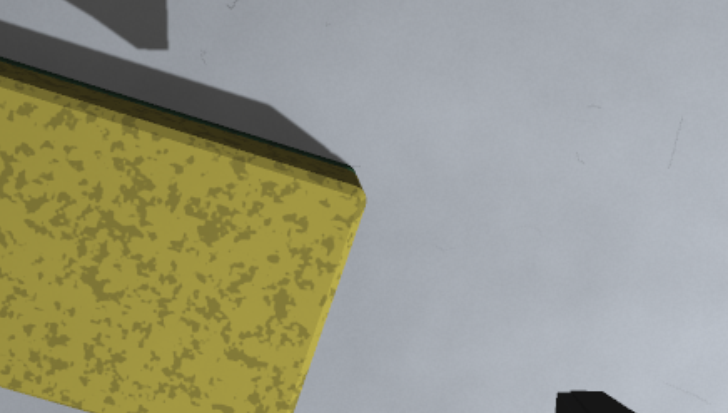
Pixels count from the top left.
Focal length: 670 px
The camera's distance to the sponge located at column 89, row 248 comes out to 0.148 metres.
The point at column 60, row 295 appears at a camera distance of 0.150 metres.
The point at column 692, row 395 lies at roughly 0.206 metres from the camera.
